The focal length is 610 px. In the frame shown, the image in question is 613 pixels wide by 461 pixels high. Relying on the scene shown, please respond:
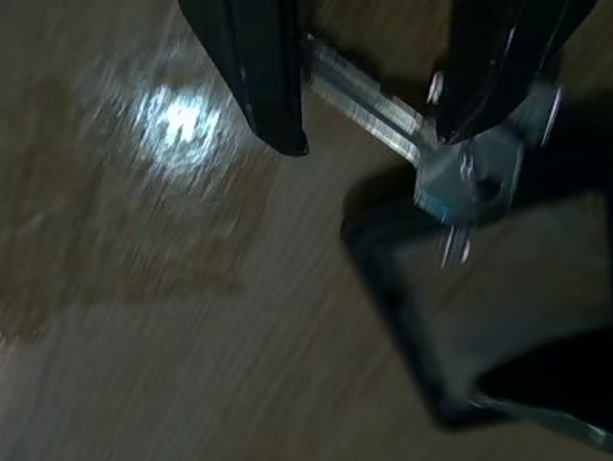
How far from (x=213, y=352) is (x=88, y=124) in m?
0.079

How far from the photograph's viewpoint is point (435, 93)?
0.123 metres

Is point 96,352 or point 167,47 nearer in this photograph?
point 167,47

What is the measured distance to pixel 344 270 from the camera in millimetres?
159

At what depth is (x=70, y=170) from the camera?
13.5cm

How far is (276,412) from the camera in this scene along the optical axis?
7.93 inches

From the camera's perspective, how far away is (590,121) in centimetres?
12.9

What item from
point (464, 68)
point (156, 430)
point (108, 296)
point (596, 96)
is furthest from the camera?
point (156, 430)

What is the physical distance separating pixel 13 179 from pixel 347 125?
2.89 inches

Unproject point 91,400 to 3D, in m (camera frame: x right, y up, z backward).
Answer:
(-0.066, -0.052, -0.192)

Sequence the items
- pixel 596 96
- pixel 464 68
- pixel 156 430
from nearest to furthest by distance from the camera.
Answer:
pixel 464 68 < pixel 596 96 < pixel 156 430

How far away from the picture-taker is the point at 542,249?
15.6 cm

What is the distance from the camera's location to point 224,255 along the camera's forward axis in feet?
0.505

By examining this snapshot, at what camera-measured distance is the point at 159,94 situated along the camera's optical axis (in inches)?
4.85

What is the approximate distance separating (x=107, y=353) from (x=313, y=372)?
60 mm

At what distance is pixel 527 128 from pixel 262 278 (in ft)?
0.241

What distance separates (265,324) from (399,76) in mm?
82

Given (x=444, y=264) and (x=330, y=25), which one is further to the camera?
(x=444, y=264)

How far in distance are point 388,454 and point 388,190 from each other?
0.398ft

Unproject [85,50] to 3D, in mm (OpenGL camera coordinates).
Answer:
(-41, 34, -116)

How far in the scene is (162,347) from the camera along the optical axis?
177 millimetres

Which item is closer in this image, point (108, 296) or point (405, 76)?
point (405, 76)

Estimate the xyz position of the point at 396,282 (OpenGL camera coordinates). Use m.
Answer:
(0.024, -0.014, -0.163)
